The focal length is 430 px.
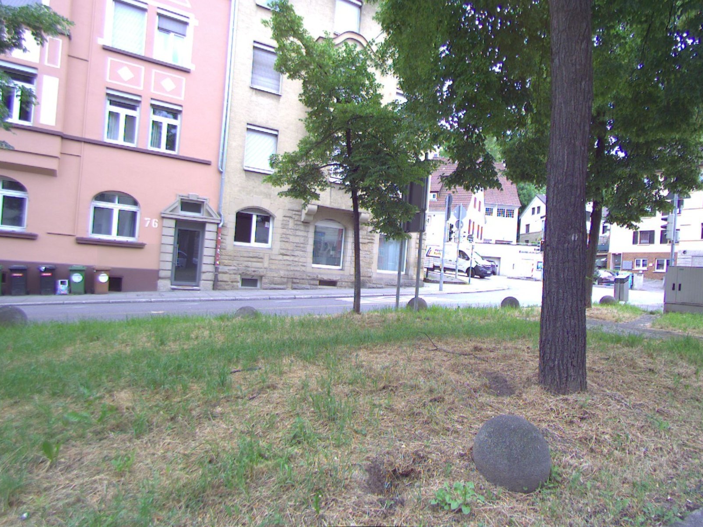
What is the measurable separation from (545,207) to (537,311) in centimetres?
96

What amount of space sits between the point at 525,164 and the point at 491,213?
60902 mm

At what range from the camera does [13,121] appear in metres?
14.0

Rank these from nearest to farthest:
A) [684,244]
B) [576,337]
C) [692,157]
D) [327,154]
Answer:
[576,337]
[327,154]
[692,157]
[684,244]

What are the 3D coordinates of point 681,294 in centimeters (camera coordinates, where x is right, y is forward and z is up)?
(947, 1195, -84)

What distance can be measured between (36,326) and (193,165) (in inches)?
490

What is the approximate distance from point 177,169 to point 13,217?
516cm

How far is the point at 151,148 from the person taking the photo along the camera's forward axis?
1603cm

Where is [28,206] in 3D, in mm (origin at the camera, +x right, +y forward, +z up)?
(-10357, 14421, 1772)

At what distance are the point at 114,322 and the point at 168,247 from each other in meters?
11.7

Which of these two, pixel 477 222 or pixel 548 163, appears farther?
pixel 477 222

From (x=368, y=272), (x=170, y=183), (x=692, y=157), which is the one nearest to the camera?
(x=692, y=157)

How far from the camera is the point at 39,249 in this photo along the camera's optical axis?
47.8 ft

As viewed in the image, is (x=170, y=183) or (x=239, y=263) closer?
(x=170, y=183)

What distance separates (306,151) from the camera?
319 inches

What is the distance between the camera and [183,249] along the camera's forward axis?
55.4 feet

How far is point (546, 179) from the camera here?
4052 millimetres

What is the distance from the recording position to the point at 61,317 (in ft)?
18.6

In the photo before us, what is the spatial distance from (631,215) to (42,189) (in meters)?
17.4

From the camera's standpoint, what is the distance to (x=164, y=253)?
16483 mm

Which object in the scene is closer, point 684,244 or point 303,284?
point 303,284

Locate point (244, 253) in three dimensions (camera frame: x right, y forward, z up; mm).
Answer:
(-4271, 17660, 390)

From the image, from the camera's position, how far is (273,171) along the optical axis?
832 centimetres
